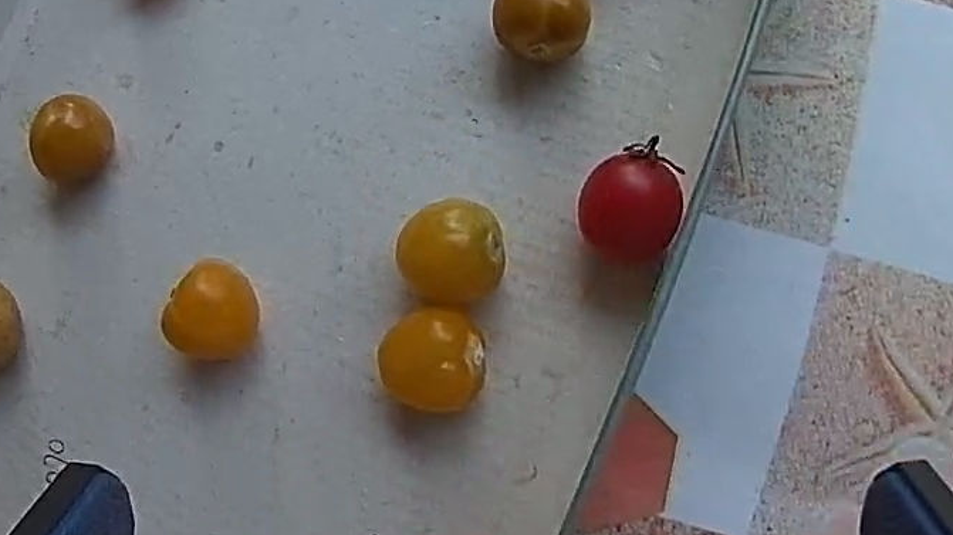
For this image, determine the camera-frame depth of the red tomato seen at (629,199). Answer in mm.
167 millimeters.
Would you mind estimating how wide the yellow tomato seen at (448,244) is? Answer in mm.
22 millimeters.
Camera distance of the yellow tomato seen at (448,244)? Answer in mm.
173 millimeters.
